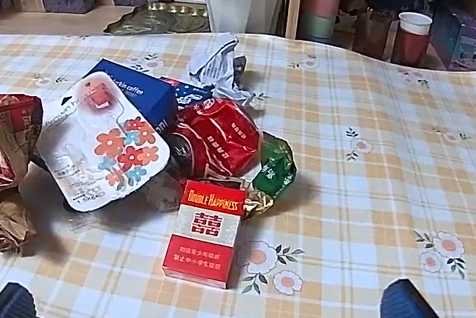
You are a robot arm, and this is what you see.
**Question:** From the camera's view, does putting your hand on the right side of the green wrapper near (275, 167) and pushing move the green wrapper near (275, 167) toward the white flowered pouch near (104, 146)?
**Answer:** Yes

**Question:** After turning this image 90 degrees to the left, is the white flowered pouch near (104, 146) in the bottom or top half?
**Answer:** Bottom

